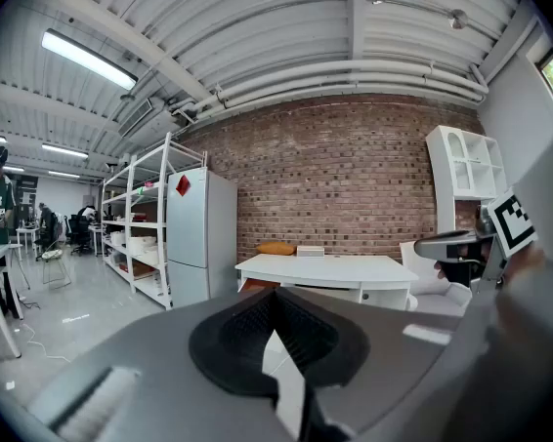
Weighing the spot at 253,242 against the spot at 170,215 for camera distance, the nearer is the spot at 170,215.
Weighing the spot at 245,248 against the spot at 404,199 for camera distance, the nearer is the spot at 404,199.
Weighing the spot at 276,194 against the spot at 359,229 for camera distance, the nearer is the spot at 359,229.
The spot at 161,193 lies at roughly 124 cm from the camera.
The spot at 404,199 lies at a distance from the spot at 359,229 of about 56 cm.
